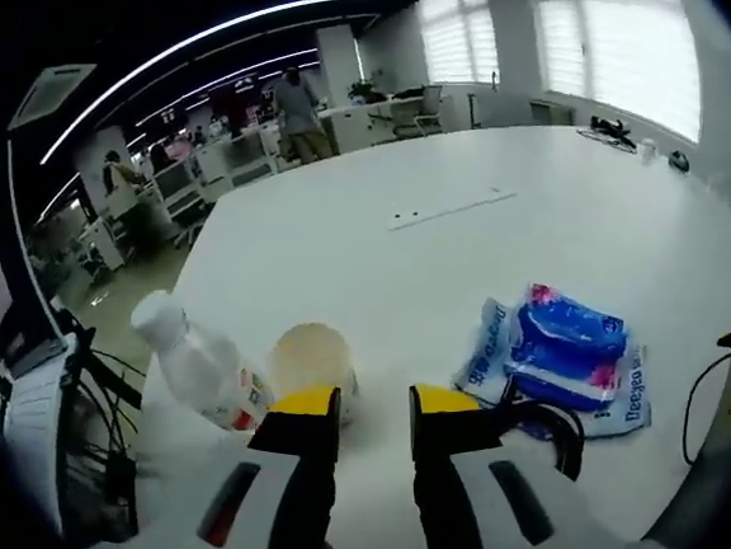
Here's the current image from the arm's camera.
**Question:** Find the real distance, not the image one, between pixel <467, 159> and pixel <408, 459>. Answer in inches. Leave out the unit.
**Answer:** 29.4

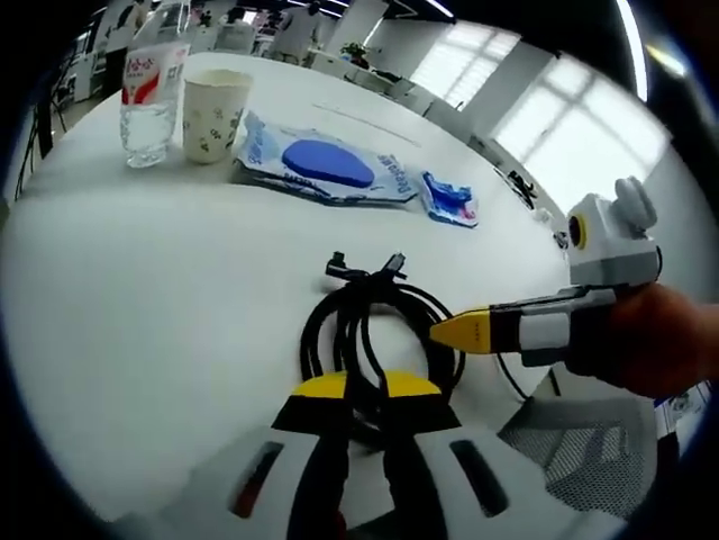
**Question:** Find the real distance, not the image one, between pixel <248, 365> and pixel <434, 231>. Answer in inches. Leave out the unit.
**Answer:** 10.0

